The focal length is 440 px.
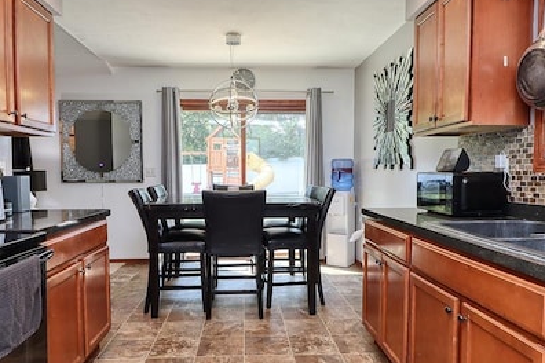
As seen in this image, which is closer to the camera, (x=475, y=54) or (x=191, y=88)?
(x=475, y=54)

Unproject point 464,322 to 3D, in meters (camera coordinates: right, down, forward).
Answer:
(0.68, 0.50, 1.54)

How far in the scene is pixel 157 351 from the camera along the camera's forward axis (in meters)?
2.68

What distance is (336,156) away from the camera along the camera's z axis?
18.2 ft

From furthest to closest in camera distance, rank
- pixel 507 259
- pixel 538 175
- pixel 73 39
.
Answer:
pixel 73 39, pixel 538 175, pixel 507 259

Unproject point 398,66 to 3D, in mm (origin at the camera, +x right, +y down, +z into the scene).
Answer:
(1140, -1037, 4062)

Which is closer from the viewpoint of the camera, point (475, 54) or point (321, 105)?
point (475, 54)

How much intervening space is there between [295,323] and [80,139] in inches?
143

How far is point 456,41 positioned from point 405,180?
5.78 ft

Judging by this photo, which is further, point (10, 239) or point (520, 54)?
point (520, 54)

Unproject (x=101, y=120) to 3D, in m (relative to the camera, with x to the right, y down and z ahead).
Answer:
(-2.10, -0.74, 5.32)

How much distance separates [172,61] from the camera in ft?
16.7

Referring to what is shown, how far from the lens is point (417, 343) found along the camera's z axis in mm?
1947

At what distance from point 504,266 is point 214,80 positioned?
15.1 feet

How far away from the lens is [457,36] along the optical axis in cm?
235

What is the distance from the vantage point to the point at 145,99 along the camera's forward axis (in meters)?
5.35

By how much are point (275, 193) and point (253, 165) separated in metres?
0.45

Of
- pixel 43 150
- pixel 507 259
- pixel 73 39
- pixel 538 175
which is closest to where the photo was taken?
pixel 507 259

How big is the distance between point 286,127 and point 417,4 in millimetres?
2926

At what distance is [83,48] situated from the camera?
450 centimetres

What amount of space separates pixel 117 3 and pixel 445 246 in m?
3.01

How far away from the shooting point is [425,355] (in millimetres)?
1857

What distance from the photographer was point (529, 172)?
2272 mm
